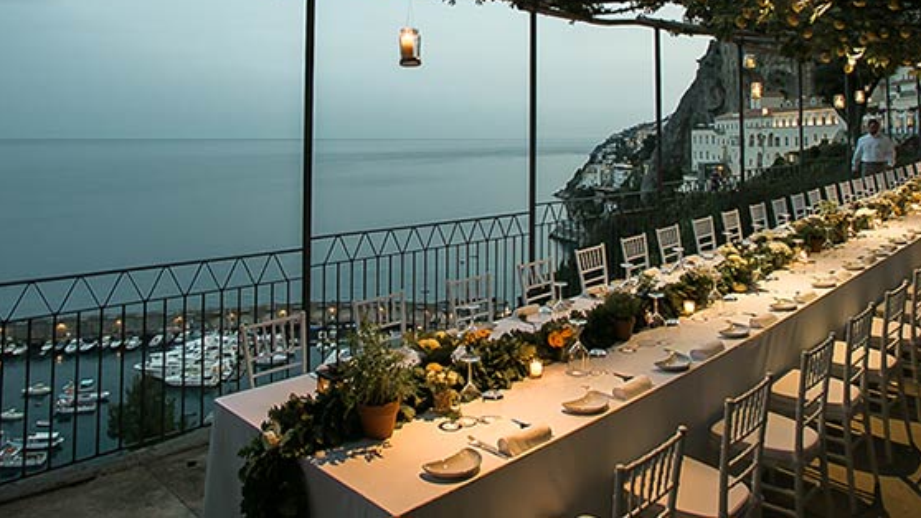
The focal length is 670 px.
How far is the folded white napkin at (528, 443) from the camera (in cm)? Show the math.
Opposite edges: (498, 450), (552, 431)
Actual span ≈ 19.9 cm
Span in the image = √((552 − 498)² + (450 − 431)²) = 57 px
Depth = focal length × actual span ÷ span in the image = 670 × 19.9 ÷ 57 = 233.9 cm
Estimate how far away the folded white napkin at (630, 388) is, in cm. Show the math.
Opposite edges: (612, 396), (651, 379)
Actual span ≈ 18.0 cm
Span in the image = √((651 − 612)² + (396 − 379)²) = 43 px
Depth = focal length × actual span ÷ span in the image = 670 × 18.0 ÷ 43 = 280.5 cm
